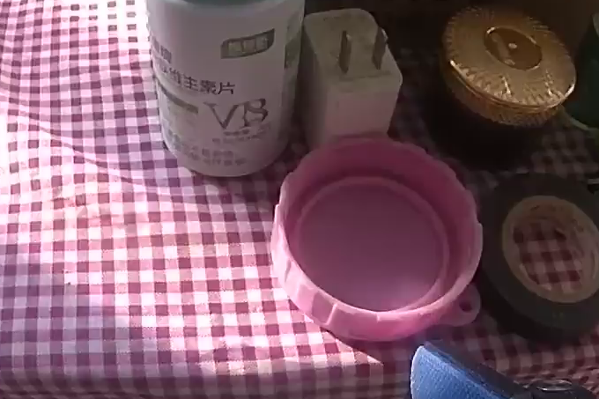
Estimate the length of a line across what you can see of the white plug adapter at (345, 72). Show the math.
Actual size ≈ 4.6 cm
Endpoints: (332, 10), (359, 135)
Size in the image = √((359 − 332)² + (135 − 10)²) = 128 px
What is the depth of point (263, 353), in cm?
20.6
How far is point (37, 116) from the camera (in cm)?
26.3
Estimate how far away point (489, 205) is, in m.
0.218
